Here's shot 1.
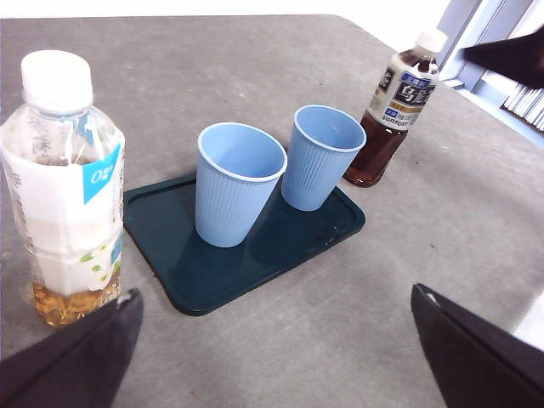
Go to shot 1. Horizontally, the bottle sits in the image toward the left.
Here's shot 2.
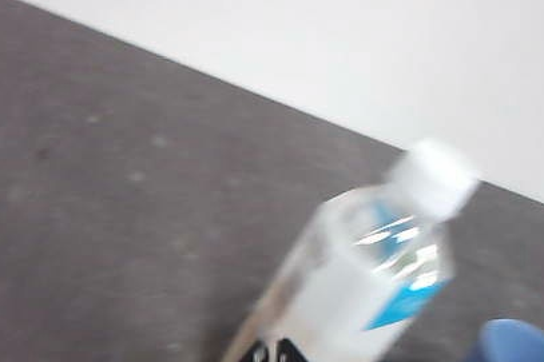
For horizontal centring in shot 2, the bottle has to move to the left.
